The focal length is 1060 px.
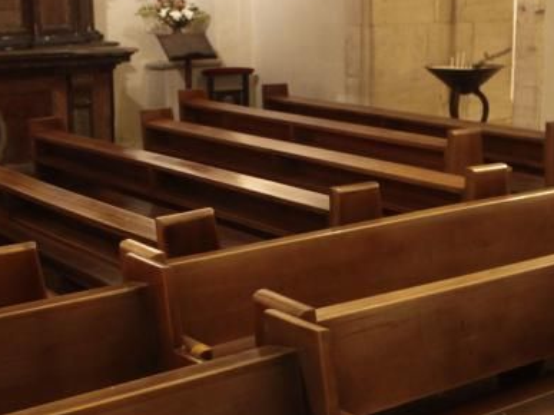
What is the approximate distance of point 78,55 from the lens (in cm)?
808

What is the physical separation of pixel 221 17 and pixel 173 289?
714 centimetres

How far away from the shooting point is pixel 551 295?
115 inches

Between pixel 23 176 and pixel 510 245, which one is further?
pixel 23 176

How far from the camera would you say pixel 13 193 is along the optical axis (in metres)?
4.85

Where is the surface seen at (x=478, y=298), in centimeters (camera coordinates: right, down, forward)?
(51, 23, 272)

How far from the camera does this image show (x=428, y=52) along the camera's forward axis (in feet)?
29.6

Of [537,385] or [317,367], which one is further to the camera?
[537,385]

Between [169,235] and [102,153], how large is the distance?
273cm

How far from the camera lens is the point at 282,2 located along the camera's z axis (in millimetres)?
9407

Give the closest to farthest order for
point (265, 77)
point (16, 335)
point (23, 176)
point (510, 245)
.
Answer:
point (16, 335)
point (510, 245)
point (23, 176)
point (265, 77)

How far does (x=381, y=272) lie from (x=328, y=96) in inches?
232

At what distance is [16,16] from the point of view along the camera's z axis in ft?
27.2

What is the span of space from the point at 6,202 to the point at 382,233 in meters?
2.55

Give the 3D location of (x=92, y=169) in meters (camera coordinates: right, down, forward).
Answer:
(-1.02, -0.21, 5.83)

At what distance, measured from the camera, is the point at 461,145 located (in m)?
4.66

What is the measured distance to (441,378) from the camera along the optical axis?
8.62 feet

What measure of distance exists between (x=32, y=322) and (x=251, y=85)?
288 inches

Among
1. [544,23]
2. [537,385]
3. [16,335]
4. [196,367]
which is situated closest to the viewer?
[196,367]

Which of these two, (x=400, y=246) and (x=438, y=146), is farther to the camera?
(x=438, y=146)

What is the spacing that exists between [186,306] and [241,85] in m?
6.84

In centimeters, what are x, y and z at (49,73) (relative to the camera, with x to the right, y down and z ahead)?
(-174, -101, 810)

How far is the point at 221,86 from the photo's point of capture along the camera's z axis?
946 centimetres
